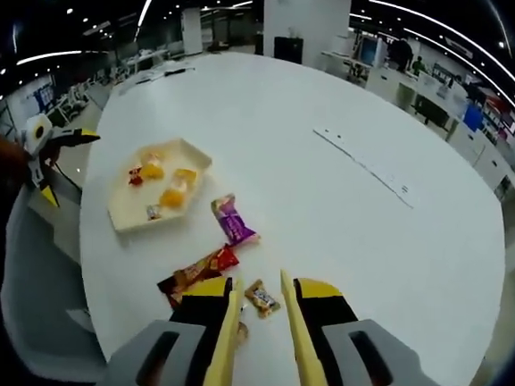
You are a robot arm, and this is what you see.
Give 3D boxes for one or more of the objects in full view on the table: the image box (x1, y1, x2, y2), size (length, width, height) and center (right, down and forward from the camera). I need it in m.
purple candy wrapper: [211, 194, 258, 247]; [0.081, 0.037, 0.018]; [-0.036, 0.038, 0.262] m

